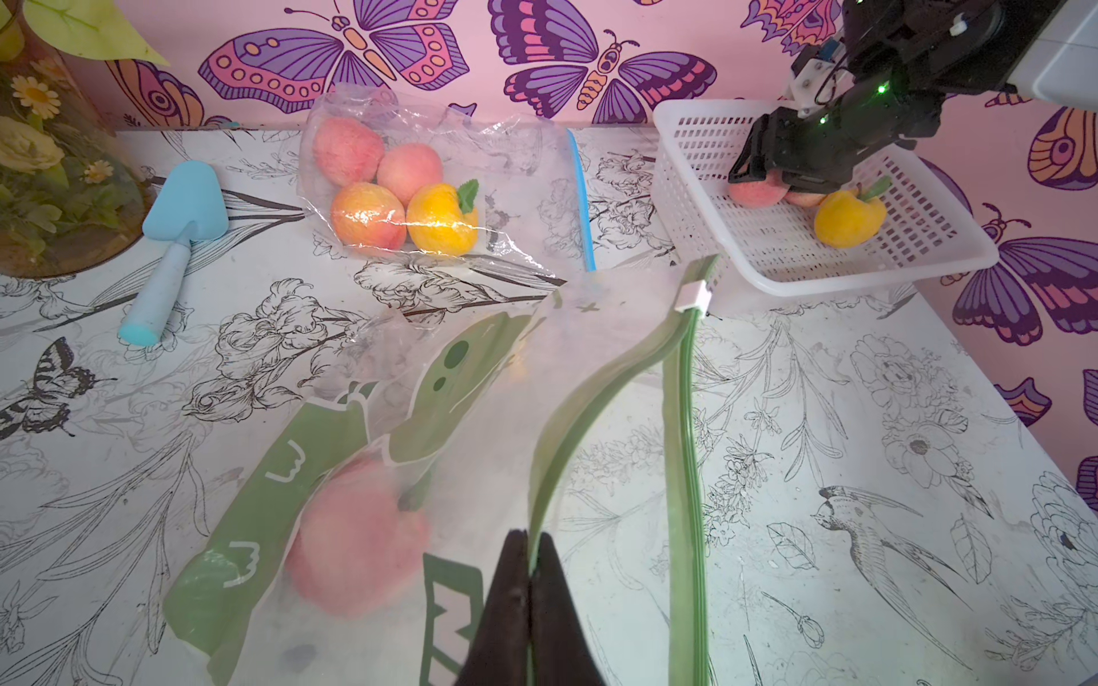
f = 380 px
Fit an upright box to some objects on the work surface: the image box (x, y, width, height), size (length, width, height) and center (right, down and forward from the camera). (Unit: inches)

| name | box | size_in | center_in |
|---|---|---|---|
| blue toy shovel | [119, 161, 109, 186] | [7.4, 2.6, 1.1] | [-14.0, -3.2, 13.5] |
| clear ziplock bag | [299, 83, 295, 196] | [12.3, 10.4, 3.0] | [-3.9, -7.8, 17.4] |

